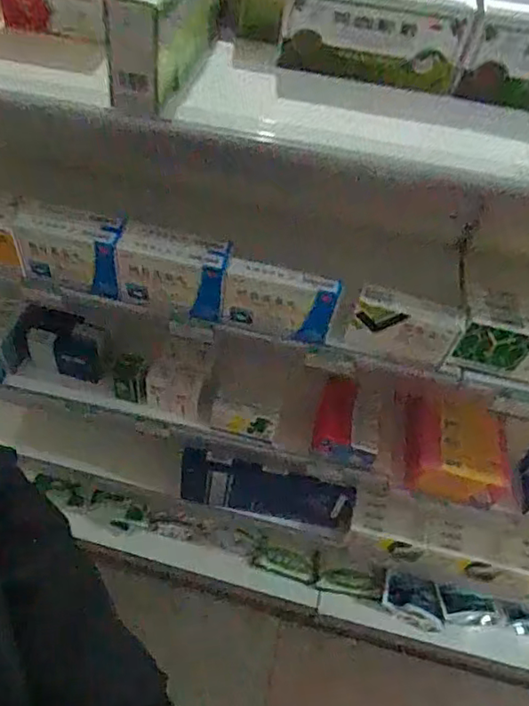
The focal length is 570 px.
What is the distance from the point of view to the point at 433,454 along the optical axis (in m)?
0.878

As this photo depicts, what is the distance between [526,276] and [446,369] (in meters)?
0.214

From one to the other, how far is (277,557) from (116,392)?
619 mm

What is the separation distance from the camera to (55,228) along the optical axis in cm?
66.7

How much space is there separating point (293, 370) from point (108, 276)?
0.318 m

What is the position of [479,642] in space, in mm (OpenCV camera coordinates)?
(487, 663, 1300)

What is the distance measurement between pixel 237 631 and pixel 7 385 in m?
0.842

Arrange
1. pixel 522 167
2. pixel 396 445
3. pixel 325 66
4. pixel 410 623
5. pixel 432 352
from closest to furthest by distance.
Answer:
1. pixel 522 167
2. pixel 325 66
3. pixel 432 352
4. pixel 396 445
5. pixel 410 623

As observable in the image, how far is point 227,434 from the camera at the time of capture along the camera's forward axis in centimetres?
93.0

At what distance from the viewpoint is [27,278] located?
720 mm

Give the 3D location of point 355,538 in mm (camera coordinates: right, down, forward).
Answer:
(174, 364, 1102)

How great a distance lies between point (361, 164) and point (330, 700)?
1.262 m

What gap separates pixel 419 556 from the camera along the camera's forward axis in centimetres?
110.0

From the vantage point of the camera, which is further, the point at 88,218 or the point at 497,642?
the point at 497,642

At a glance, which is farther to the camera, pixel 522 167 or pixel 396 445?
pixel 396 445

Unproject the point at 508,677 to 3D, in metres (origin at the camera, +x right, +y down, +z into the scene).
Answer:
(0.551, 0.738, 1.293)

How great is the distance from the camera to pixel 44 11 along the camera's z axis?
619 mm

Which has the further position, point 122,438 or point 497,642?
point 497,642

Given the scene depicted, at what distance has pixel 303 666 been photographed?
1.346 m

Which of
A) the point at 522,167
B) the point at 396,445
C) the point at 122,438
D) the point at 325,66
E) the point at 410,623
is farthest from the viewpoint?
the point at 410,623

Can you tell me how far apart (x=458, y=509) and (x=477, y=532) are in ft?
0.540

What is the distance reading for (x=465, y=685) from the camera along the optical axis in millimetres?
1297

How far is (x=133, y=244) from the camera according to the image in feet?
2.161
